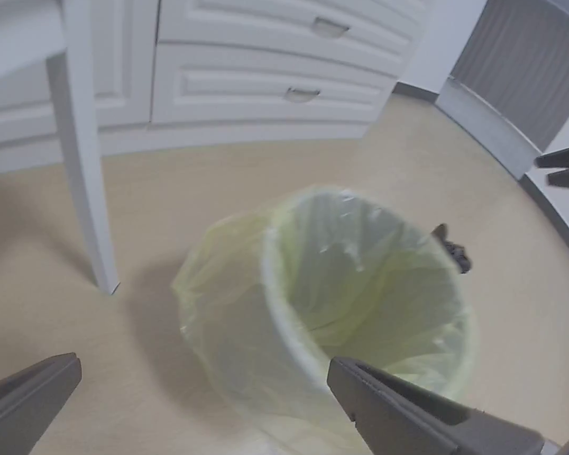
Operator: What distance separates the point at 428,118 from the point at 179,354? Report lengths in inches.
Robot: Around 81.9 inches, point to point.
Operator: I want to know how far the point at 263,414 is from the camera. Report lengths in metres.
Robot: The depth is 0.205 metres.
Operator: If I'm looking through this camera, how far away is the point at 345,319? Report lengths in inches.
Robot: The camera is 14.8 inches from the point at 345,319.
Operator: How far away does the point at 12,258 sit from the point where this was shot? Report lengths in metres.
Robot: Maybe 0.303 metres.
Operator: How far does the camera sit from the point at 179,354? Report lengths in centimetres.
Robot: 34.8 centimetres.
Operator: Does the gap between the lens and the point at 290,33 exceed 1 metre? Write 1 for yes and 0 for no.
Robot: 0
